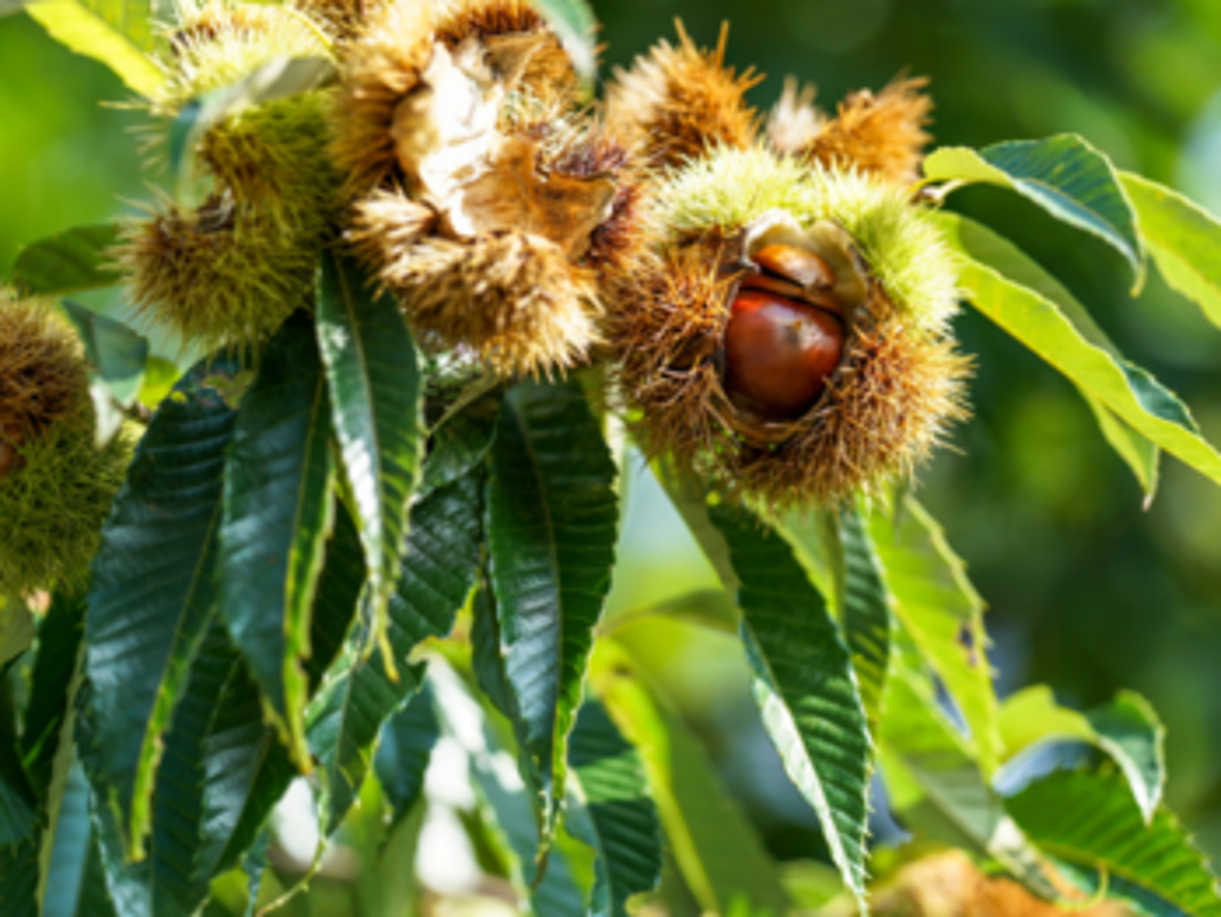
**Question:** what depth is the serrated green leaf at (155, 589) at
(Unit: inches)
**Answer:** 14.4 in

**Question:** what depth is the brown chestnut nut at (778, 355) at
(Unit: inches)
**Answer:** 15.7 in

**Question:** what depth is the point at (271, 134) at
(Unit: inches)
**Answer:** 14.5 in

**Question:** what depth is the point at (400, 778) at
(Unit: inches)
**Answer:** 18.8 in

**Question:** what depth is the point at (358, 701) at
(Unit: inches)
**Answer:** 15.1 in

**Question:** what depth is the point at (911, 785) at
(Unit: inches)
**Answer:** 20.7 in

